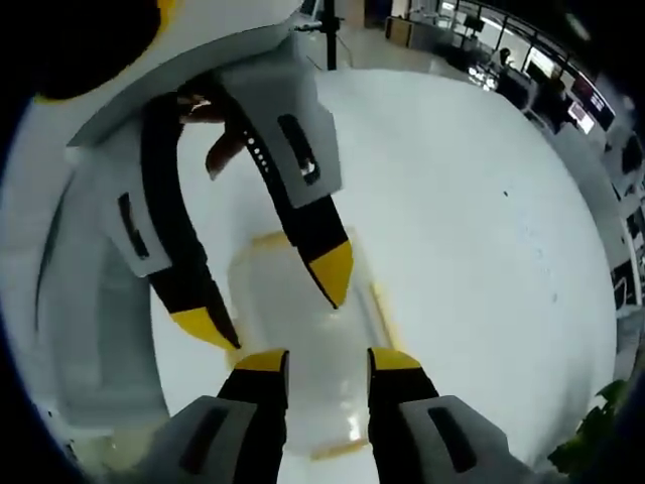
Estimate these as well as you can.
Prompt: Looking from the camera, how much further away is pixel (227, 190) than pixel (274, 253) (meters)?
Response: Approx. 0.039 meters

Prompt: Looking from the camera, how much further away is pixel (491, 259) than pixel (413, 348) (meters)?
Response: Approx. 0.033 meters

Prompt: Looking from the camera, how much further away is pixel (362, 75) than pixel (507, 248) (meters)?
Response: Approx. 0.200 meters

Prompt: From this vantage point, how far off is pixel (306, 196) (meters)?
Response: Approx. 0.077 meters

